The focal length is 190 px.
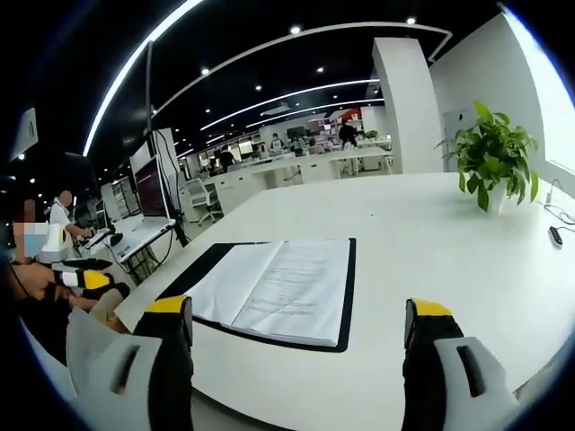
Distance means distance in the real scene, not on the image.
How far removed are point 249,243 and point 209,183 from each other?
9.717 ft

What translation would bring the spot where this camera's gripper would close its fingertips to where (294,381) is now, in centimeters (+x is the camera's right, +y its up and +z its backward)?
(-0.5, -15.5, -6.1)

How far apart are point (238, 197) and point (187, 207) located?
1297 millimetres

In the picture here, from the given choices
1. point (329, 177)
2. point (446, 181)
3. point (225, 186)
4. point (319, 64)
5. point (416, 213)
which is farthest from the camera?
point (319, 64)

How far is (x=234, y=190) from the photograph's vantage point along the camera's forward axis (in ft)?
9.363

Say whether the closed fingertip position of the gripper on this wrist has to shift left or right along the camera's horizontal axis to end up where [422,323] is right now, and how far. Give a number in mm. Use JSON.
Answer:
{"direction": "right", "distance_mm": 85}

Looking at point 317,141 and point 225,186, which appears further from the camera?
point 317,141

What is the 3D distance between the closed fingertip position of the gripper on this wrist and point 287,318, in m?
0.189

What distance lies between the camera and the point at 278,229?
0.661m

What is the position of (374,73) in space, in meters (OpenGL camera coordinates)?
(2.177, 4.050, -3.730)

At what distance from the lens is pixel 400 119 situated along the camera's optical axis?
2.127 metres

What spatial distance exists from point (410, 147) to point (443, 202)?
7.400 ft

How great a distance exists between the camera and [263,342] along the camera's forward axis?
0.257 meters

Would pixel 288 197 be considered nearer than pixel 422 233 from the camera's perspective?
No

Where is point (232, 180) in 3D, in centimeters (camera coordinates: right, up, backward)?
(-98.3, 60.7, -280.8)

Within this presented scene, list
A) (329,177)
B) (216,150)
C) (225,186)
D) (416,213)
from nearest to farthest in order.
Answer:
(416,213) → (329,177) → (225,186) → (216,150)

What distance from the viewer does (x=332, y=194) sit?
908 millimetres

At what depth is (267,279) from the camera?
396 millimetres

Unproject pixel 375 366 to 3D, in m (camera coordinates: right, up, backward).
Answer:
(0.106, -0.195, -0.178)

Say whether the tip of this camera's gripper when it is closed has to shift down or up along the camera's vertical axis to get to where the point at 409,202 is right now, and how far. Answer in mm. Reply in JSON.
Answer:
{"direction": "up", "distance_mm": 127}

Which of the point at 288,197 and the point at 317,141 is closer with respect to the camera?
the point at 288,197

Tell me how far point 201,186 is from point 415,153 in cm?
356.4

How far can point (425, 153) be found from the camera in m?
2.208

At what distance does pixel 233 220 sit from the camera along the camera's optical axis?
869mm

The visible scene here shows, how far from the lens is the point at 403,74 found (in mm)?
1771

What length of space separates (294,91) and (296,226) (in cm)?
529.9

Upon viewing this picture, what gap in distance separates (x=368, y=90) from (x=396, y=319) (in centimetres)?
723.0
